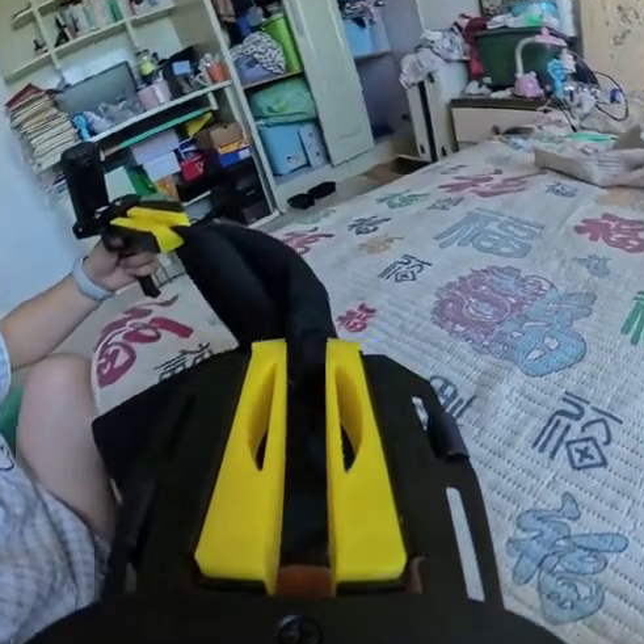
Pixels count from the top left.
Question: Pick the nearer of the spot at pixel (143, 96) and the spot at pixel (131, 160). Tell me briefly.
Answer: Looks like the spot at pixel (143, 96).

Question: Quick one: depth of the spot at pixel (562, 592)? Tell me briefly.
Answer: I'd estimate 0.17 m.

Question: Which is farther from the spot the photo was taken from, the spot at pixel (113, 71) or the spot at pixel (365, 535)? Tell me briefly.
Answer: It would be the spot at pixel (113, 71).

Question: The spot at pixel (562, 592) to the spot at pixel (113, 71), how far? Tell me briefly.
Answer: Looks like 2.81 m.

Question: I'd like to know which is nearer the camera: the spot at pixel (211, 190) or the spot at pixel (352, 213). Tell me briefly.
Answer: Pretty sure it's the spot at pixel (352, 213).

